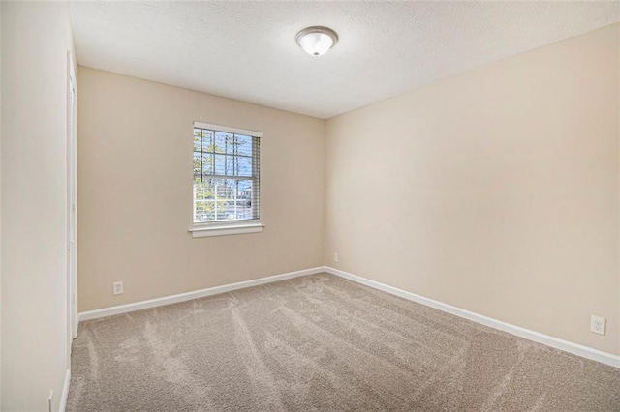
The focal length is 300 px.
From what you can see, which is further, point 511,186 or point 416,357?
point 511,186

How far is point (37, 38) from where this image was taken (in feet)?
4.06

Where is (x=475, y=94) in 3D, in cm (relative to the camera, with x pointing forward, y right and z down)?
(297, 164, -111)

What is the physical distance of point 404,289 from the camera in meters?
3.67

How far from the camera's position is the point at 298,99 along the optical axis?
387 cm

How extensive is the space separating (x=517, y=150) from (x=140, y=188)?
12.2 feet

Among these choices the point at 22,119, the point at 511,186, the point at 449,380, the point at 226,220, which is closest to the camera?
the point at 22,119

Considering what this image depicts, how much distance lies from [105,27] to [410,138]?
3.10 m

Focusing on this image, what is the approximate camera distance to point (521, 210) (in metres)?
2.67

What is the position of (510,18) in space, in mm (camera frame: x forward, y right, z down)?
(2141, 1429, -1339)

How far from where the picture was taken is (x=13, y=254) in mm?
1007

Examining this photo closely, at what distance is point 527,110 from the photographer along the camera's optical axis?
2617mm

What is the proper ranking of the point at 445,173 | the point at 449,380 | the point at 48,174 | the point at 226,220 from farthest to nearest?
the point at 226,220 > the point at 445,173 > the point at 449,380 > the point at 48,174

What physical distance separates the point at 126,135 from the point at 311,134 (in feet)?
8.27

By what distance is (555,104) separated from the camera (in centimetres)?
247

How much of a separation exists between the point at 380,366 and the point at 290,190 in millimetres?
2796

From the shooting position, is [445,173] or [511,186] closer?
[511,186]

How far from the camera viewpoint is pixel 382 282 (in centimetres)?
395

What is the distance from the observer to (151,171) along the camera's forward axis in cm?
328

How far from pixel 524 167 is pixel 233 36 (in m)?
2.71

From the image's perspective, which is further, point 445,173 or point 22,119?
point 445,173

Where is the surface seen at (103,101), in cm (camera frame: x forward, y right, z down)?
(299, -206, -105)

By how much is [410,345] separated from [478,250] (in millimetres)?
1215
